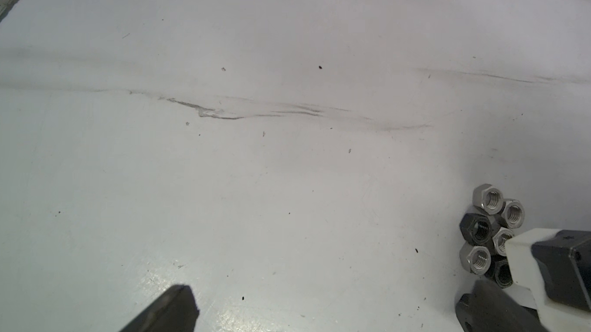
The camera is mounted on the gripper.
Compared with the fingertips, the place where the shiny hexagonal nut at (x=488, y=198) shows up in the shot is higher.
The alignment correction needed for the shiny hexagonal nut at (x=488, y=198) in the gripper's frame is 15.7 cm to the right and 9.1 cm down.
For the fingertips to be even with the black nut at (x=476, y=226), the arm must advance 14.1 cm.
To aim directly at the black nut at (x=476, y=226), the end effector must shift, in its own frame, down.
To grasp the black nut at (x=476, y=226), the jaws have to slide right.
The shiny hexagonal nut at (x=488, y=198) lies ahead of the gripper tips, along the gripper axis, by 15.5 cm.
